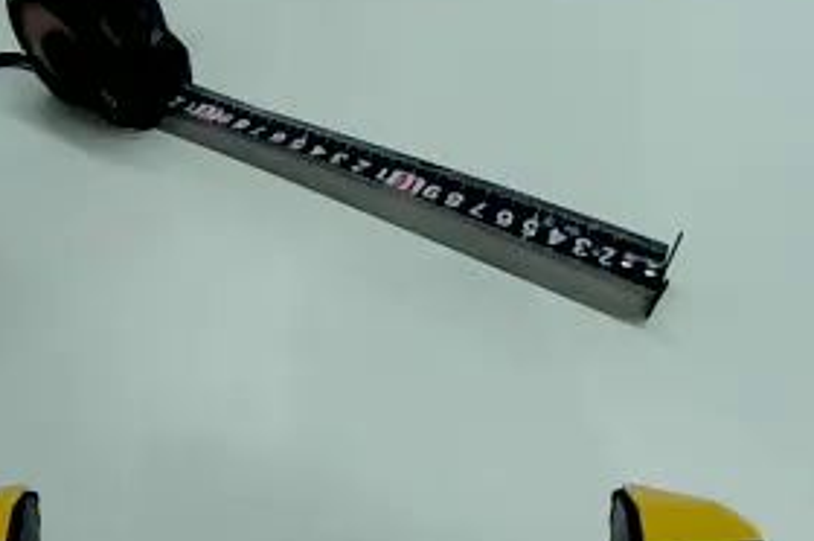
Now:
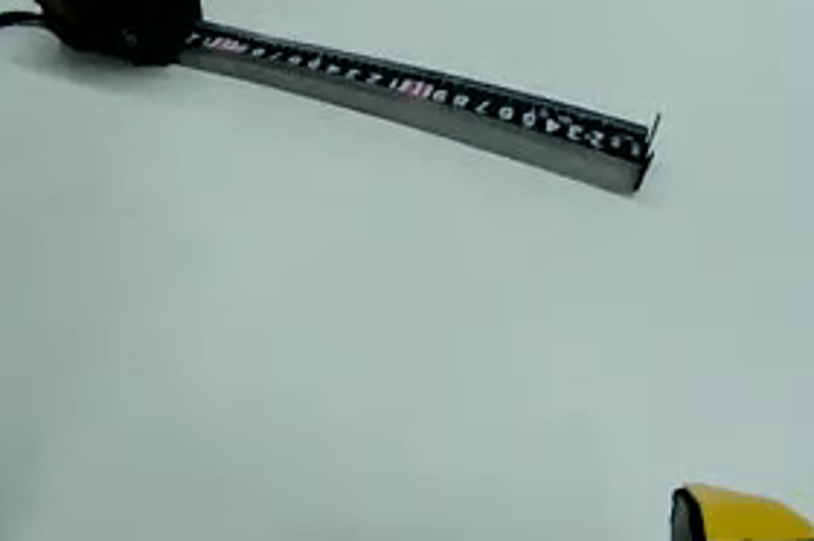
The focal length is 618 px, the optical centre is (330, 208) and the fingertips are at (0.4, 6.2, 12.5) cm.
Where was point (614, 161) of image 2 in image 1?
[624, 284]
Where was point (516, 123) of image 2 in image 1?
[515, 232]
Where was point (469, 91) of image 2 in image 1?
[465, 189]
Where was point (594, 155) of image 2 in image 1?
[602, 275]
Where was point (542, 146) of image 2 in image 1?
[544, 261]
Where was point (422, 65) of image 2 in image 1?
[416, 155]
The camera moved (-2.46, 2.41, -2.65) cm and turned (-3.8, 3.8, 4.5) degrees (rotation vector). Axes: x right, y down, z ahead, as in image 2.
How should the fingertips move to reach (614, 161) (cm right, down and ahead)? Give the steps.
Same point in image 1: (624, 284)
Lens distortion: too large to triangulate
Estimated depth ≈ 22.6 cm
Right of the camera ≈ 11.2 cm
Down from the camera ≈ -1.9 cm
Offset = (right, down, depth) − fingertips = (11.2, -1.9, 22.6) − (0.4, 6.2, 12.5) = (10.8, -8.1, 10.1) cm
If I closed now, would that point be between the fingertips? no
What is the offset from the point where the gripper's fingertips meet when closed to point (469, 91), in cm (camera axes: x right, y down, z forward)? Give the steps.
Same point in image 1: (465, 189)
Lens distortion: small
Without the rotation = (465, 189) rotated by (3.8, -3.8, -4.5) degrees = (420, 139)
Disparity in x = 420 − 469 = -49 px
Pixels from centre = 420 − 330 = 90 px
Depth = (focal length × move right − pixels from centre × move ahead) ÷ disparity = (618 × (-2.46) − 90 × (-2.65)) ÷ (-49) = (-1520.28 − (-238.5)) ÷ (-49) = -1281.78 ÷ (-49) = 26.2 cm
Right of the camera ≈ 6.1 cm
Down from the camera ≈ -5.1 cm
Offset = (right, down, depth) − fingertips = (6.1, -5.1, 26.2) − (0.4, 6.2, 12.5) = (5.7, -11.3, 13.7) cm
If I closed now, would that point be between the fingertips? no
